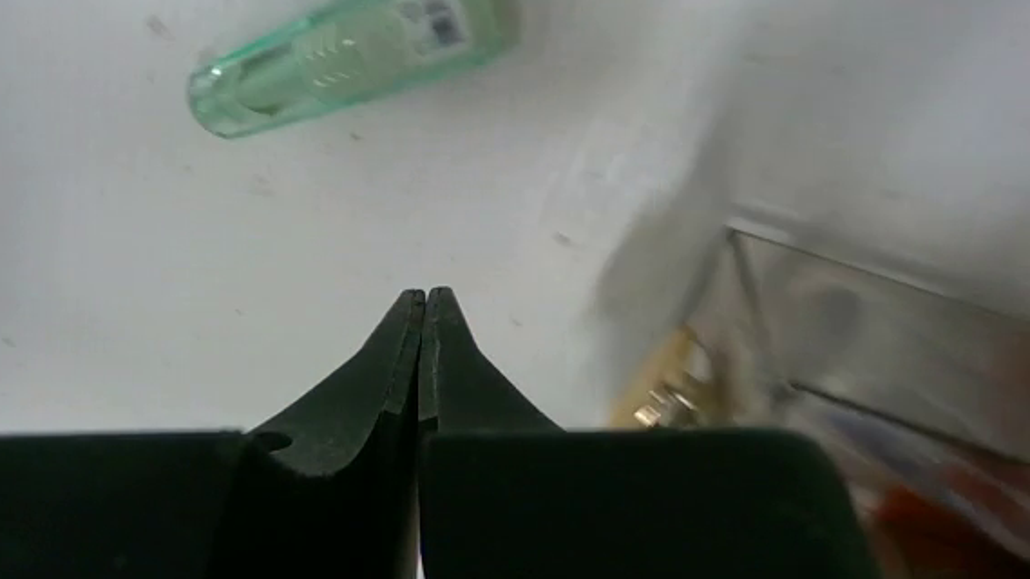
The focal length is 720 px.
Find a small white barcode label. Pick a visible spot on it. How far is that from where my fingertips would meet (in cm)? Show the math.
Where the fingertips would meet: pixel (429, 307), depth ≈ 14.9 cm
Small white barcode label: pixel (433, 15), depth ≈ 16.4 cm
Ahead = object depth − fingertip depth = 16.4 − 14.9 = 1.5 cm
Right of the fingertips ≈ 0.0 cm
Down from the fingertips ≈ -6.5 cm
Distance = √(ahead² + right² + down²) = √(1.5² + 0.0² + (-6.5)²) = 6.7 cm
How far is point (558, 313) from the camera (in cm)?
21.2
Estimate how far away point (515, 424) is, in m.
0.080
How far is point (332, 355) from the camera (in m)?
0.237
